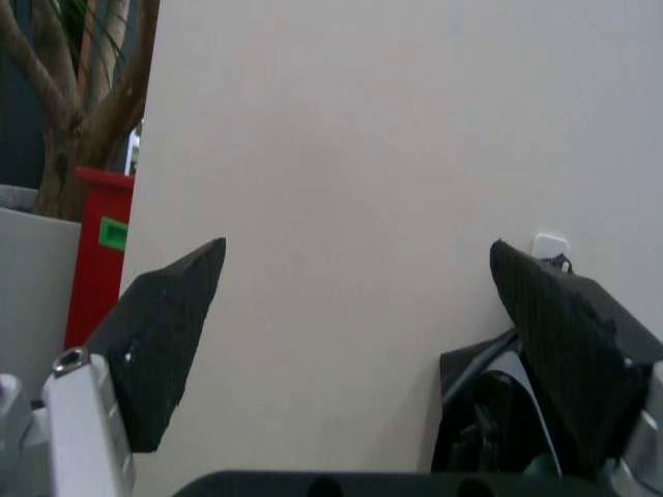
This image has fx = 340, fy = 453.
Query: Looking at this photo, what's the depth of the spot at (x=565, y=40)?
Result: 47 cm, roughly.
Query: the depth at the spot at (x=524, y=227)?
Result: Depth: 48 cm.
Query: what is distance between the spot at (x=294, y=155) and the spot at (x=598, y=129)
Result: I get 43 cm.
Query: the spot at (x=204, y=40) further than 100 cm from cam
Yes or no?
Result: no
